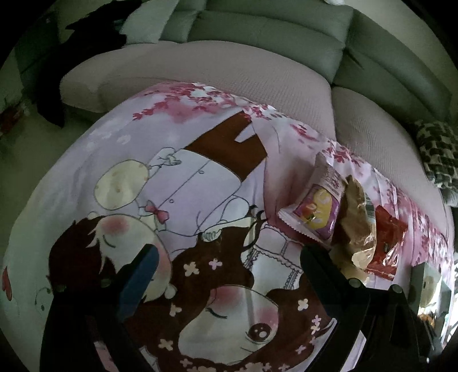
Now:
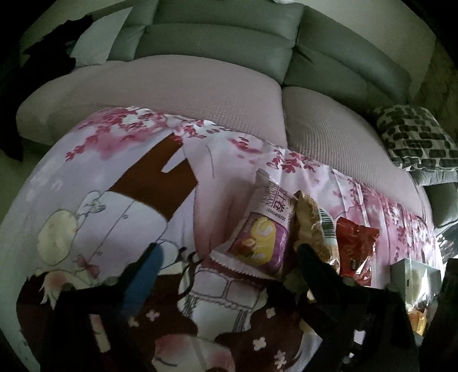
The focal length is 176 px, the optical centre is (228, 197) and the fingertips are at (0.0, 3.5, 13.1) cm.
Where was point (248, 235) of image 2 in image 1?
[312, 200]
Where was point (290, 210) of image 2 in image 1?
[342, 189]
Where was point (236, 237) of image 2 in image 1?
[301, 201]
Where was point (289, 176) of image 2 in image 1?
[339, 165]
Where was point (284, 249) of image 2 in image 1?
[335, 220]
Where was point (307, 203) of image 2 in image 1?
[356, 186]
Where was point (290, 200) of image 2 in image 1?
[342, 181]
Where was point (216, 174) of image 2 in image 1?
[282, 151]
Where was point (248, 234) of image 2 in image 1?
[312, 200]
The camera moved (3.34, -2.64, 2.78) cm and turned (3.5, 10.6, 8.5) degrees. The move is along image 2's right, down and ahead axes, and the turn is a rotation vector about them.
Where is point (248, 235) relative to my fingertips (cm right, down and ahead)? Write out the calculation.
Match in image 1: (312, 200)
Lens distortion: small
Without the rotation = (312, 200) rotated by (-3.5, -10.6, -8.5) degrees = (275, 201)
Parallax in y = 201 - 235 = -34 px
Pixels from centre = 201 - 197 = 4 px
Depth = (focal length × move down - pixels from centre × move ahead) / parallax = (176 × (-2.64) - 4 × 2.78) / (-34) = (-464.64 - 11.12) / (-34) = -475.76 / (-34) = 14.0 cm
Right of the camera = (x - centre x) × depth / focal length = (248 - 228) × 14.0 / 176 = 1.6 cm
Down from the camera = (y - centre y) × depth / focal length = (235 - 197) × 14.0 / 176 = 3.0 cm
Offset = (right, down, depth) - fingertips = (1.6, 3.0, 14.0) - (0.0, 3.5, 13.1) = (1.6, -0.5, 0.9) cm
Would the fingertips close on that exact spot? maybe
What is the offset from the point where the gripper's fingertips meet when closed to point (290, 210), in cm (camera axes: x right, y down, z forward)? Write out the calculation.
Match in image 1: (342, 189)
Lens distortion: too large to triangulate
Depth by eye ≈ 15.6 cm
Right of the camera ≈ 5.7 cm
Down from the camera ≈ 1.3 cm
Offset = (right, down, depth) - fingertips = (5.7, 1.3, 15.6) - (0.0, 3.5, 13.1) = (5.7, -2.2, 2.5) cm
Would the fingertips close on that exact spot? no
